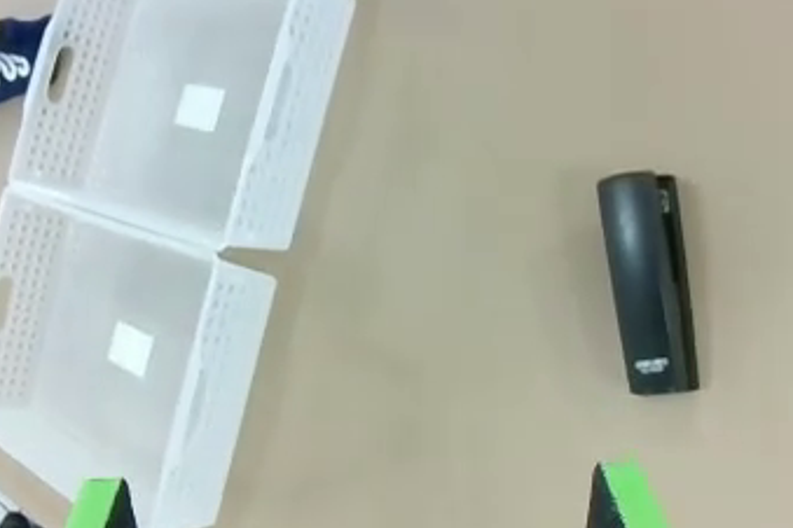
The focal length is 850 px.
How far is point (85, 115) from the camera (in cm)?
74.6
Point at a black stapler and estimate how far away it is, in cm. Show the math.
Pixel: (637, 199)
Opposite edges: (635, 174), (660, 394)
Span in pixels = √((660 − 635)² + (394 − 174)²) = 221 px
Physical span ≈ 11.3 cm
Depth = focal length × physical span ÷ span in pixels = 850 × 11.3 ÷ 221 = 43.5 cm
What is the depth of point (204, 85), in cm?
68.4
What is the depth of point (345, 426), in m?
0.56
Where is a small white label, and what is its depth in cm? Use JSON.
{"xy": [200, 103], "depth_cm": 68.3}
